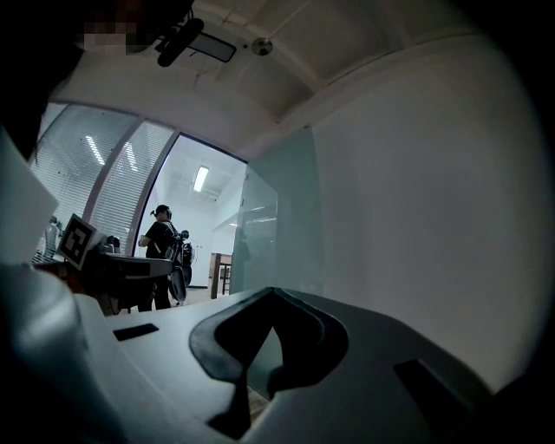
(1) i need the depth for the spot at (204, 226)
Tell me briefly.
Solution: About 4.32 meters from the camera.
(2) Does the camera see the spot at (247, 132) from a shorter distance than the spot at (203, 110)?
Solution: no
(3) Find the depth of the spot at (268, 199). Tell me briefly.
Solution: Estimated at 1.13 meters.
